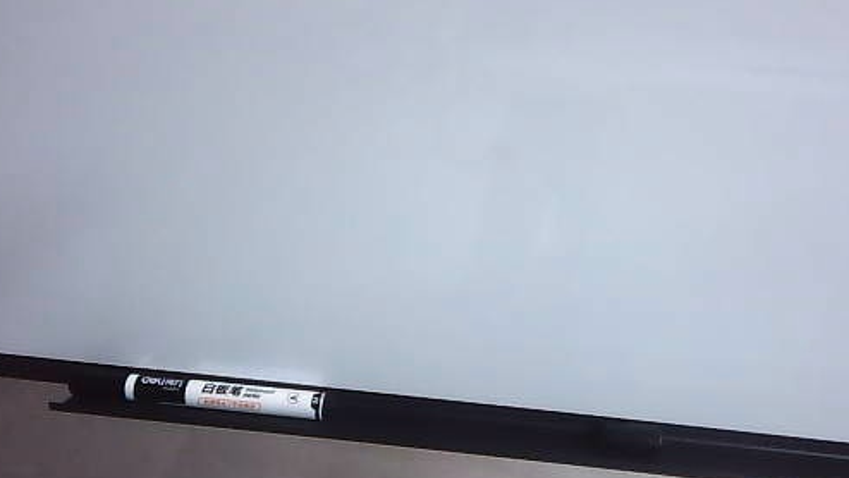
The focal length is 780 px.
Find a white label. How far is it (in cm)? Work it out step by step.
Pixel: (267, 399)
Edge pixels: (186, 391), (319, 405)
Size in the image = sqrt((319 - 186)^2 + (405 - 391)^2) = 134 px
Actual size ≈ 7.5 cm
Distance from the camera = focal length * actual size / size in the image = 780 * 7.5 / 134 = 43.7 cm
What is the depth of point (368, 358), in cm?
43.2
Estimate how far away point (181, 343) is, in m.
0.438
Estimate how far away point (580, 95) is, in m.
0.342
